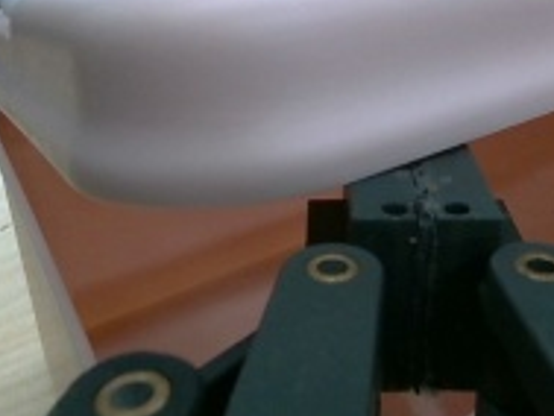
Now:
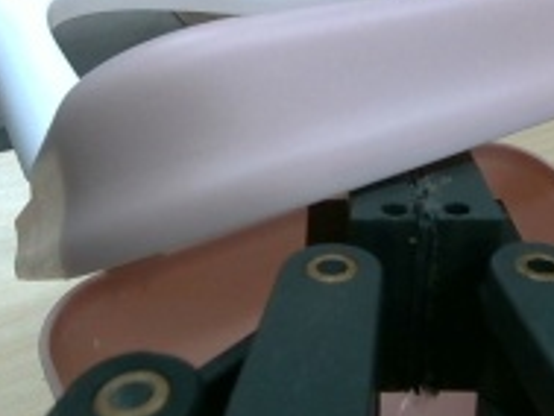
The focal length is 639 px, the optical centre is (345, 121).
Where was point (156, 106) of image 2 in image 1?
moved
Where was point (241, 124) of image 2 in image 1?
moved
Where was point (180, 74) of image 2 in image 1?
moved
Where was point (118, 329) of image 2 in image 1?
hidden
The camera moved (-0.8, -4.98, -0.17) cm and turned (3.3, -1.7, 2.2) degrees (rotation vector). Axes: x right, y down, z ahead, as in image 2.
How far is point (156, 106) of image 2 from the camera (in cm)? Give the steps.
Match in image 1: it moved, so can't triangulate
Depth ≈ 7.9 cm
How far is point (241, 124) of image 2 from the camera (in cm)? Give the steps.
Match in image 1: it moved, so can't triangulate
Depth ≈ 8.1 cm
